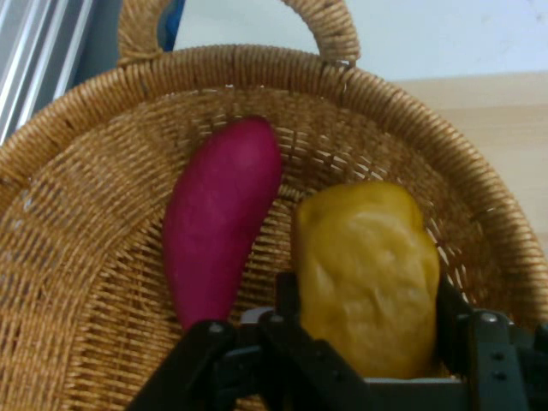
Estimate the distance from the camera to the spot at pixel [70, 28].
14.4 inches
Tell me the distance from the camera to the spot at pixel [484, 139].
11.2 inches
Depth estimate for the spot at pixel [16, 114], please.
13.2 inches
Which one's nearer, the spot at pixel [535, 152] or the spot at pixel [97, 47]?
The spot at pixel [535, 152]
Judging from the image, how far is the spot at pixel [535, 152] from the spot at pixel [70, 28]?
12.2 inches
please estimate depth for the spot at pixel [406, 22]
13.1 inches
